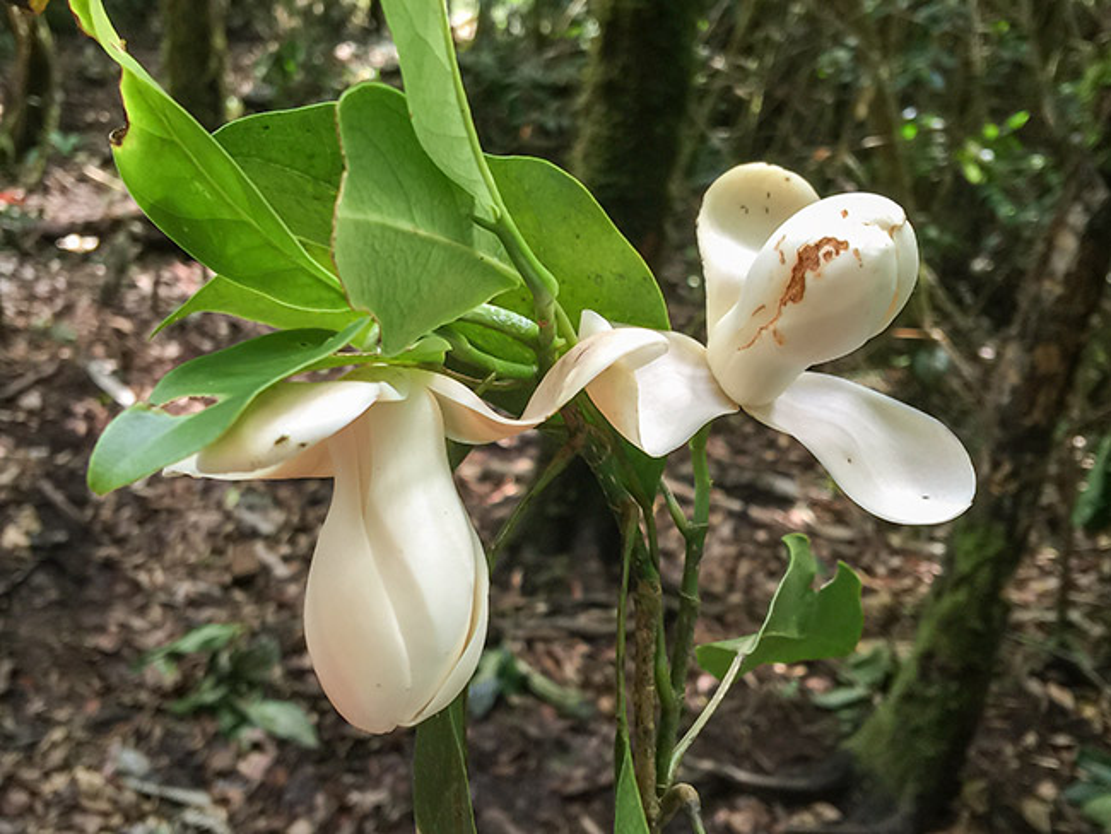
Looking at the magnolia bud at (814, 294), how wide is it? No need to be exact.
3 centimeters
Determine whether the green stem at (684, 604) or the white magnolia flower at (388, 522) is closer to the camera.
the white magnolia flower
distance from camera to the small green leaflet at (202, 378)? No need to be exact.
26 centimeters
